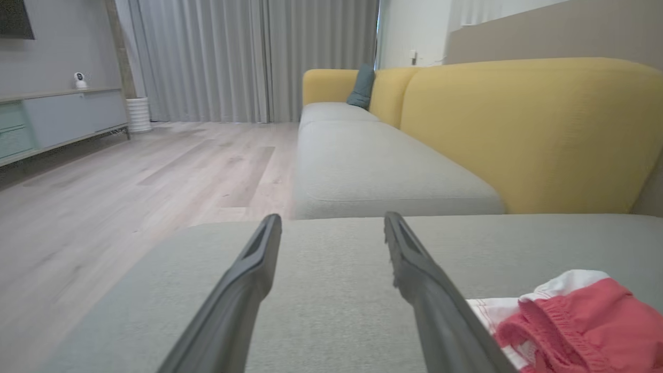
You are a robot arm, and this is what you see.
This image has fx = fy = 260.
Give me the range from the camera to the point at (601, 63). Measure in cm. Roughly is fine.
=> 56
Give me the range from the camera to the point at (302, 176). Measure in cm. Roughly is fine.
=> 78
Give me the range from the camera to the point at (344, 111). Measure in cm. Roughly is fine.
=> 203
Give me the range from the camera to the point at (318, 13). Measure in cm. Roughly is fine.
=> 334
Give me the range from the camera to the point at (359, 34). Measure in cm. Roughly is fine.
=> 347
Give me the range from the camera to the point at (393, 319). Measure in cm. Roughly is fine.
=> 26
